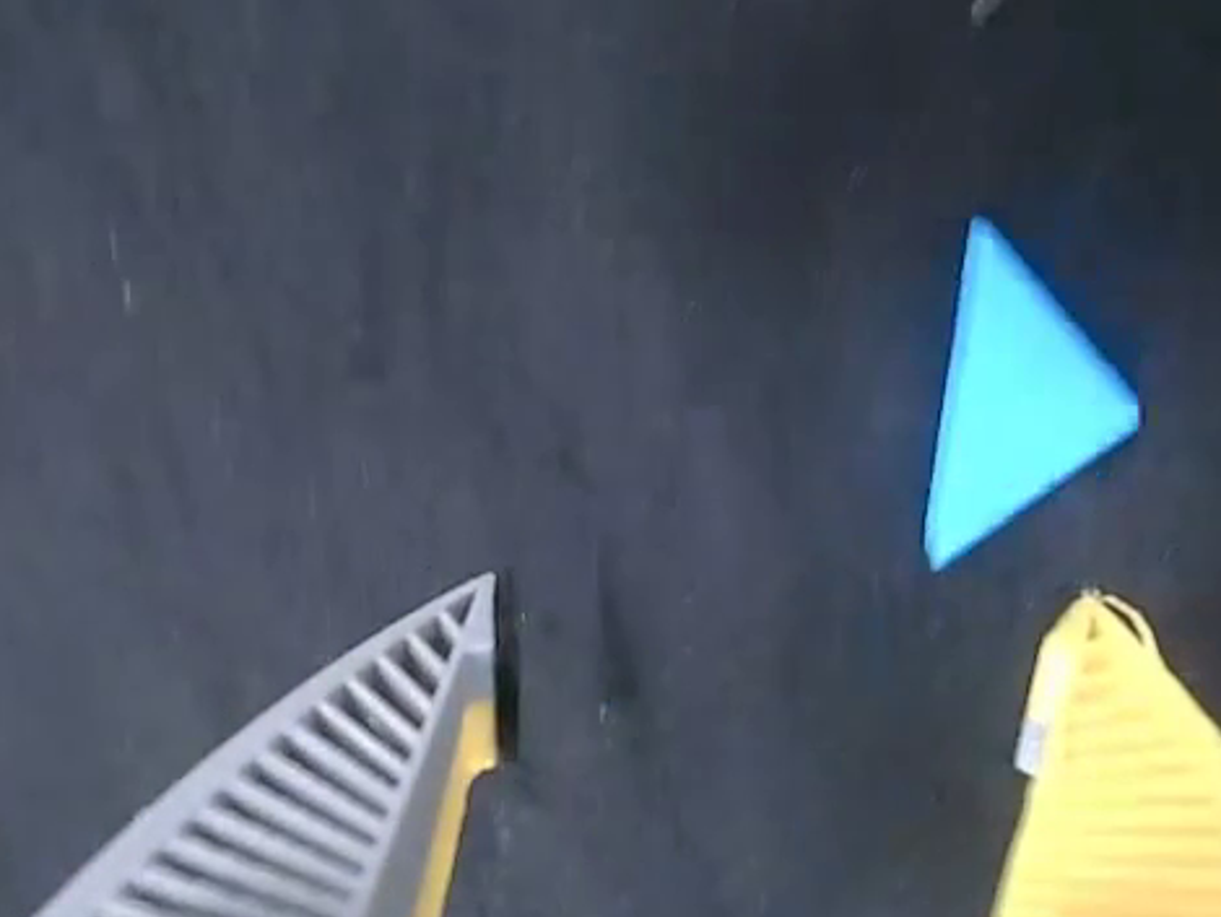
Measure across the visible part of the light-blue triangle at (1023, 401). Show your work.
True size ≈ 2.5 cm
Endpoints: (945, 390), (1135, 418)
Apparent size = √((1135 - 945)² + (418 - 390)²) = 192 px
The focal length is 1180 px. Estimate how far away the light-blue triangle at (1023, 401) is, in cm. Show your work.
Distance from the camera = focal length × true size / apparent size = 1180 × 2.5 / 192 = 15.4 cm
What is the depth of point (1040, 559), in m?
0.171
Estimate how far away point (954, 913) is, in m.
0.190
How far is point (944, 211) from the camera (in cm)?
15.9
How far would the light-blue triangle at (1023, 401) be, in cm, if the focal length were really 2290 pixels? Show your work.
Distance from the camera = focal length × true size / apparent size = 2290 × 2.5 / 192 = 29.8 cm
